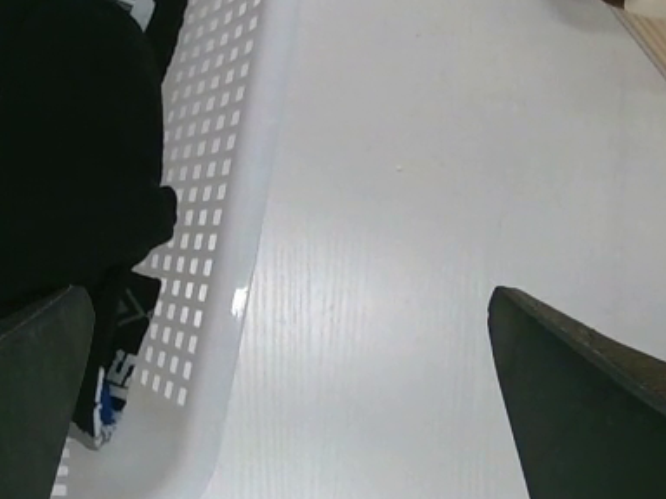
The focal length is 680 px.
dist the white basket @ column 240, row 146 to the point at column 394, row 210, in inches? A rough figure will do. Around 6 inches
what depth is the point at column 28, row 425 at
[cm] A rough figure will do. Around 11 centimetres
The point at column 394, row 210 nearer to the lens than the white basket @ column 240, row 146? No
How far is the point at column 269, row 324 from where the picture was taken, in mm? Around 365 millimetres
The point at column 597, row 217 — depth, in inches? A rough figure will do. Around 18 inches
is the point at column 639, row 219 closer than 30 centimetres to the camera No
